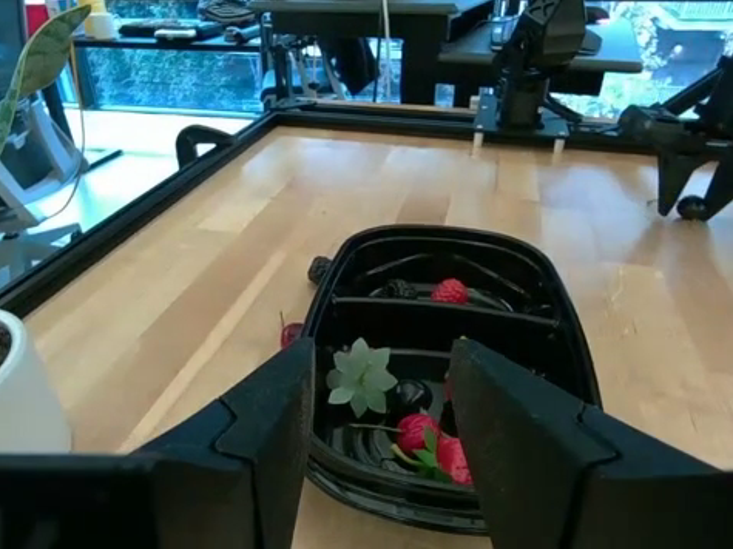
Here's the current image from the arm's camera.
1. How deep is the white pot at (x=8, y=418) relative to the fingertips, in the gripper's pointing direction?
~3.5 inches.
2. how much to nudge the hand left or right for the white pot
6.2 inches left.
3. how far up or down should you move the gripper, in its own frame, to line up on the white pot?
3.1 inches down.
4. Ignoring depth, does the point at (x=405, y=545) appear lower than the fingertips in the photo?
Yes.
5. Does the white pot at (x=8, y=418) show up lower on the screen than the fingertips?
Yes.
